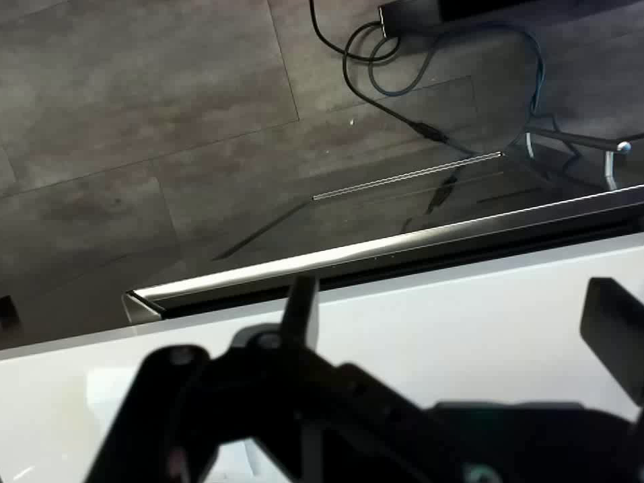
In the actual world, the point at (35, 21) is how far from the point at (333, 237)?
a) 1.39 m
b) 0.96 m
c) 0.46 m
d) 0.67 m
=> a
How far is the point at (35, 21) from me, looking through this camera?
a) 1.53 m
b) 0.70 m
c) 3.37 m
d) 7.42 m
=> a
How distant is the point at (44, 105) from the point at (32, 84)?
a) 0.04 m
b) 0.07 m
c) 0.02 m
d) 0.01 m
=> b
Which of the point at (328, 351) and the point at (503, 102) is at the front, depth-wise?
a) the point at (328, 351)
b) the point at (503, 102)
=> a
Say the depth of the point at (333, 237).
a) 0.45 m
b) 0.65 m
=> b
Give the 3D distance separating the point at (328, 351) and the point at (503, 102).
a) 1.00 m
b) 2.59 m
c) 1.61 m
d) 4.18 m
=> a
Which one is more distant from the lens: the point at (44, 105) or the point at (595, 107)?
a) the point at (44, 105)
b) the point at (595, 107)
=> a
